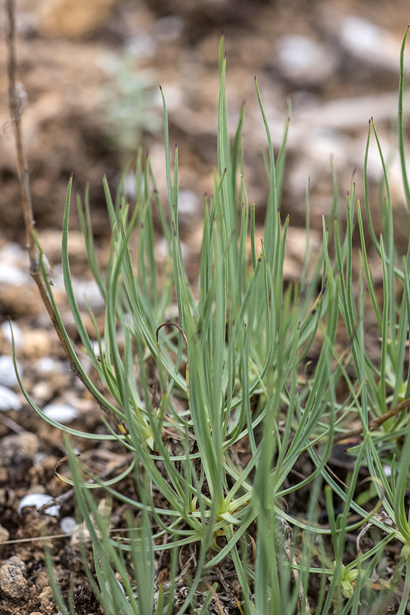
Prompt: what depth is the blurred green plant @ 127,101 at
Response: 0.423 metres

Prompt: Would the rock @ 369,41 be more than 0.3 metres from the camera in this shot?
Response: yes

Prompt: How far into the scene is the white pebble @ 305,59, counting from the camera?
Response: 0.502 metres

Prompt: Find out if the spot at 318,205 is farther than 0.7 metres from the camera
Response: no

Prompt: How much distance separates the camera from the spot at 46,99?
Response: 0.429 metres

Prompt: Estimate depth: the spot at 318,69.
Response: 0.502 metres

